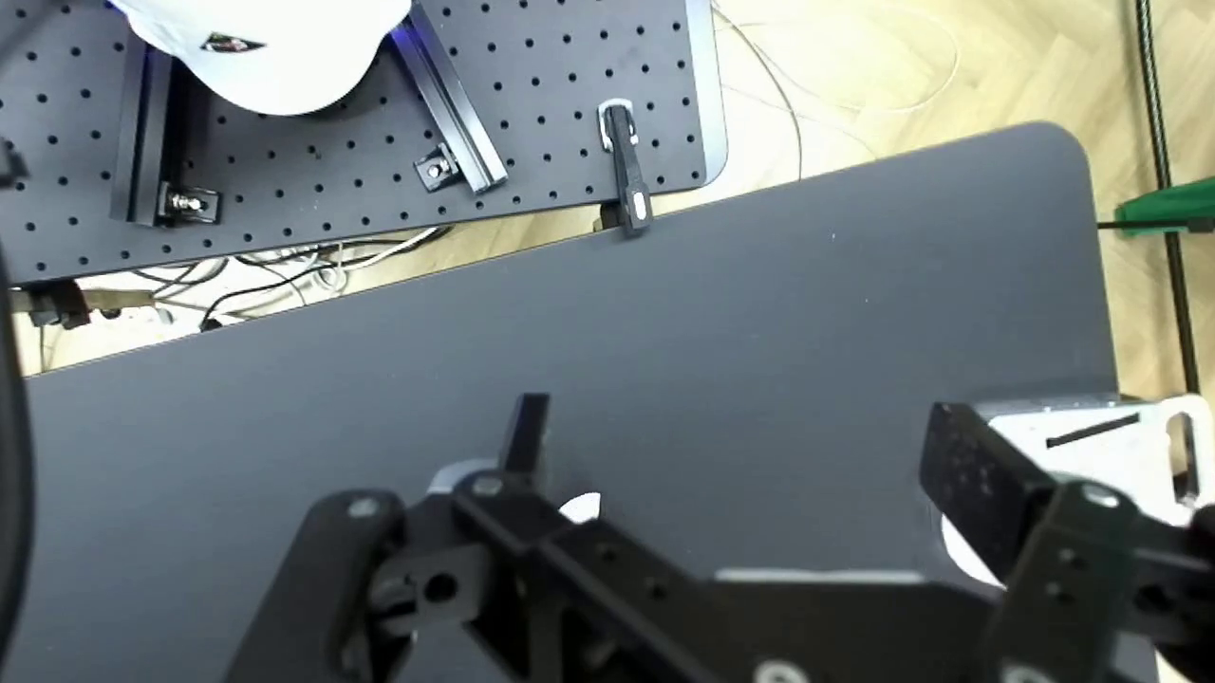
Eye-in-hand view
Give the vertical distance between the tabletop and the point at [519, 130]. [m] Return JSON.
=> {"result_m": 0.000}
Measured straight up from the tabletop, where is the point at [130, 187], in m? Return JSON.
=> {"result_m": 0.018}
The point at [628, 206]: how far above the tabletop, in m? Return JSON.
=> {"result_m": 0.022}
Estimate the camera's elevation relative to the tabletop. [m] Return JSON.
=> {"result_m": 0.601}
